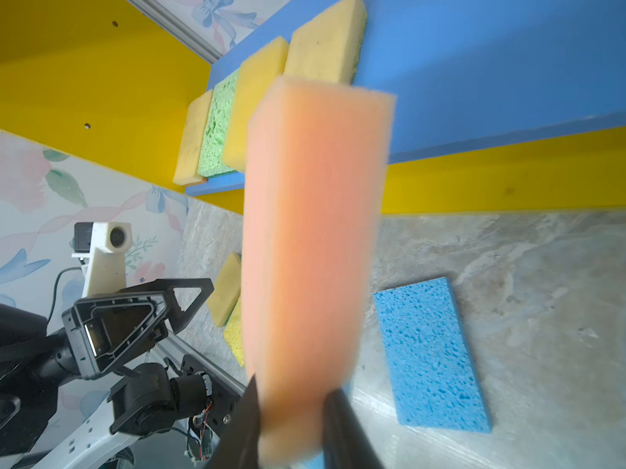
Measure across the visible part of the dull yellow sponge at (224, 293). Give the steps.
Physical span ≈ 12.3 cm
Endpoints: (213, 321), (239, 258)
Span in pixels = √((239 − 213)² + (321 − 258)²) = 68 px
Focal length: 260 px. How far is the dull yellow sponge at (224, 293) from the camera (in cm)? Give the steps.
Depth = focal length × physical span / span in pixels = 260 × 12.3 / 68 = 47.0 cm
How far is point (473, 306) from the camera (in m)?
0.25
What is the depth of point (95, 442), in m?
0.37
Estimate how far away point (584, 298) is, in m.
0.20
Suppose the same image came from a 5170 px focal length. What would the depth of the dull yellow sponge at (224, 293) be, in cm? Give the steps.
Depth = focal length × physical span / span in pixels = 5170 × 12.3 / 68 = 935.2 cm
